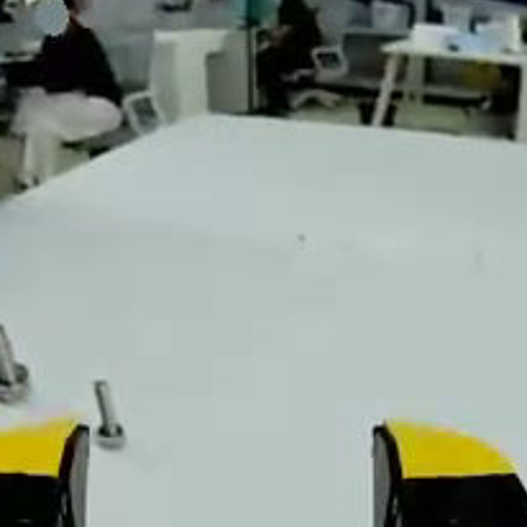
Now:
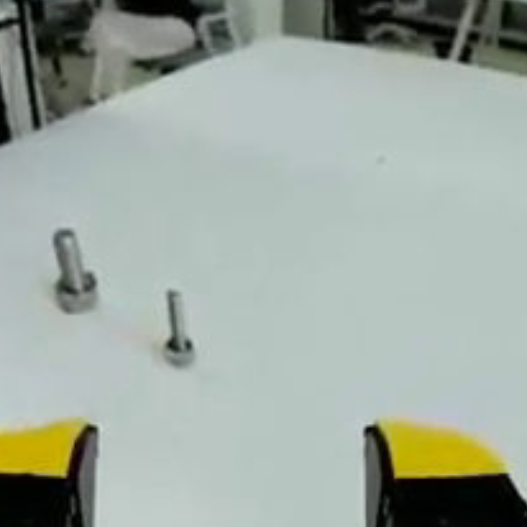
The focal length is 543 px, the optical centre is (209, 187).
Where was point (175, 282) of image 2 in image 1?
[103, 372]
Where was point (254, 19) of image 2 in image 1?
[178, 95]
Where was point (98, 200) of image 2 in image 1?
[31, 288]
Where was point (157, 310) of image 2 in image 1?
[87, 399]
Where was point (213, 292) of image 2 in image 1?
[142, 378]
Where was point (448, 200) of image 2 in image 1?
[370, 269]
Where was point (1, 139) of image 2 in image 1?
out of view
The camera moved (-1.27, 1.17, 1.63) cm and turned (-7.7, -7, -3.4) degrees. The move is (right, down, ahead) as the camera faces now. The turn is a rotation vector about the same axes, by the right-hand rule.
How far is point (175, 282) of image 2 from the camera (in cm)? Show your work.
In image 1: (103, 372)
Lens distortion: too large to triangulate
Depth by eye ≈ 44.8 cm
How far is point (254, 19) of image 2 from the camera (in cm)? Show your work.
In image 1: (178, 95)
Lens distortion: too large to triangulate
Depth by eye ≈ 344.4 cm
